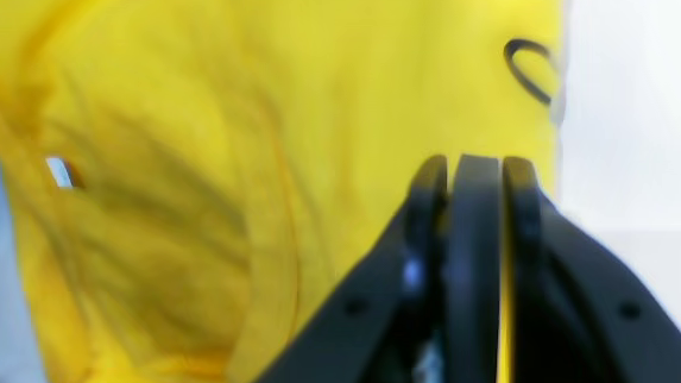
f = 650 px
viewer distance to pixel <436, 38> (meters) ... 0.203
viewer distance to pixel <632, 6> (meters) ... 0.180
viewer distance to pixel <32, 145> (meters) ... 0.264
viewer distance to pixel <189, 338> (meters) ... 0.259
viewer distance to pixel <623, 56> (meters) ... 0.183
